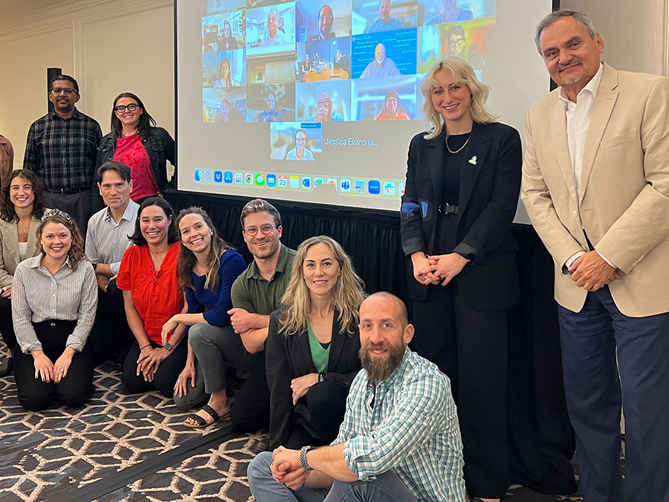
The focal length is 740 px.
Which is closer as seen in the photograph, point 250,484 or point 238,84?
point 250,484

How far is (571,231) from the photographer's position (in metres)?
2.45

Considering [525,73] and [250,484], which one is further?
[525,73]

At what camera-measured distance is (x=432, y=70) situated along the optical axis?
276 cm

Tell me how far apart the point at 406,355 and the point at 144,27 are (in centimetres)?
440

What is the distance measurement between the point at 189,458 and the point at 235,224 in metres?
1.65

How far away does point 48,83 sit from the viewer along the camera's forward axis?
6.30 m

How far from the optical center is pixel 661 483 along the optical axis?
2373 millimetres

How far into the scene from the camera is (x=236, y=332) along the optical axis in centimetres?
344

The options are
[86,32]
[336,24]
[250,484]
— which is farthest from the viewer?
[86,32]

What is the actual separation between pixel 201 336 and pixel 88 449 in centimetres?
71

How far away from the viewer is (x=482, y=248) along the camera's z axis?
2688mm

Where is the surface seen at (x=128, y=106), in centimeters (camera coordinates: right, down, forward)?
(-131, -92, 464)

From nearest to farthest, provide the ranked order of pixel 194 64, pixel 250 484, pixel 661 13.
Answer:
1. pixel 250 484
2. pixel 661 13
3. pixel 194 64

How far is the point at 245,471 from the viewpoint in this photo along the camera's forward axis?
294 cm

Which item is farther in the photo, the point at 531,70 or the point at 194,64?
the point at 194,64

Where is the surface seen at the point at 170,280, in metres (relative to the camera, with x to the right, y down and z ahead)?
(-0.86, 0.15, 3.83)

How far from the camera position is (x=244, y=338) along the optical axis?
333cm

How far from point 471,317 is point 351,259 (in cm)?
109

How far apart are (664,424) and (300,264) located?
1401 millimetres

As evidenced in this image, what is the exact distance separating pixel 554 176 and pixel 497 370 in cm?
75

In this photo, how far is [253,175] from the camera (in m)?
4.27

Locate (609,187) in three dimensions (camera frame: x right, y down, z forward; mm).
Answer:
(855, -199, 2348)
